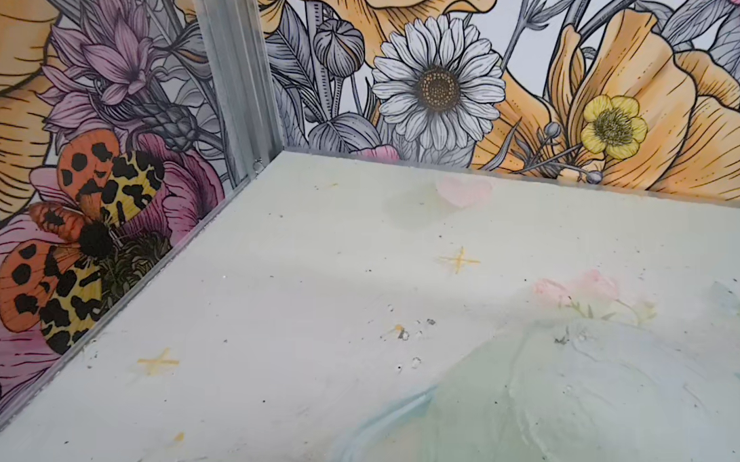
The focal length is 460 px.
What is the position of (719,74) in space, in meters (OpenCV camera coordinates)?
(0.293, -0.124, 0.344)

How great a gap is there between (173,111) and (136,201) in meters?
0.080

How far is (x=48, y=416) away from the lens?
0.261 metres

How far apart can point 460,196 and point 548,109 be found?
119 millimetres

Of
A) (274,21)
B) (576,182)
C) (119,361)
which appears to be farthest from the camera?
(274,21)

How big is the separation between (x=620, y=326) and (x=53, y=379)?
0.328 metres

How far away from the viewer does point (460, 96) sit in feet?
1.438

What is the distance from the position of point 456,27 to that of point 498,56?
0.143 feet

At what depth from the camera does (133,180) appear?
0.399 meters

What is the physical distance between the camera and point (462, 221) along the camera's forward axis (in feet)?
1.202

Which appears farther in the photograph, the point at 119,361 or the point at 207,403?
the point at 119,361

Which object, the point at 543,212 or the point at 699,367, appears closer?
the point at 699,367

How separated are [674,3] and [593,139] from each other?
0.119 meters

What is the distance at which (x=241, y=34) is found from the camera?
45.5 centimetres

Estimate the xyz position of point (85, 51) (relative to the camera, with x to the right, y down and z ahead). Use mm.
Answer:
(-184, -110, 351)

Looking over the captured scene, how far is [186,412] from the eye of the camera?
25.4 centimetres

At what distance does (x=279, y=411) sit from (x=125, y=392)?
0.280 ft

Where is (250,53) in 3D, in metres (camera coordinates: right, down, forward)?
(-0.108, -0.158, 0.474)

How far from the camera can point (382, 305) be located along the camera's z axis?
0.300 metres

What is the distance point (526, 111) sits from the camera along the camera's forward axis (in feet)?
1.382

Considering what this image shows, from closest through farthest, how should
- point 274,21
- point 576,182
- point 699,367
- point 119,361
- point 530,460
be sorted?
point 530,460, point 699,367, point 119,361, point 576,182, point 274,21

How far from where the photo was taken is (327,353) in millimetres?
274

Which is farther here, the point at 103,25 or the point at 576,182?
the point at 576,182
